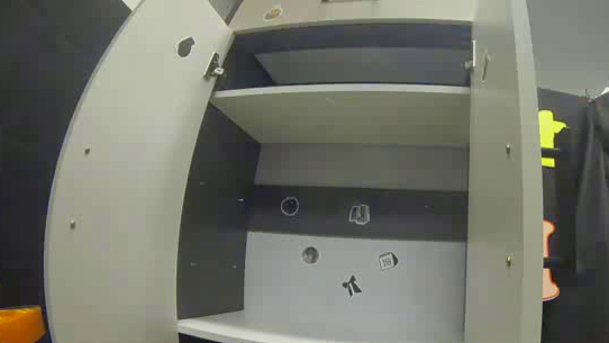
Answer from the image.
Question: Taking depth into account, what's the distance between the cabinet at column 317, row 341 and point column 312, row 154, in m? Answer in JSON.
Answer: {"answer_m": 0.486}

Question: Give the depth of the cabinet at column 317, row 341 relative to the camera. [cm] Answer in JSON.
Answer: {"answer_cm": 49.5}

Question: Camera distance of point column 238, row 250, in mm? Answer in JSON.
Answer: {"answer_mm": 791}

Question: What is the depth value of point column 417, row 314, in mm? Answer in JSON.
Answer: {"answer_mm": 654}

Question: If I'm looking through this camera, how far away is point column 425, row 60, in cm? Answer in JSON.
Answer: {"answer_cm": 70.3}

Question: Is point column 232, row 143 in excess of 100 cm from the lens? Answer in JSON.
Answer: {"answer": false}

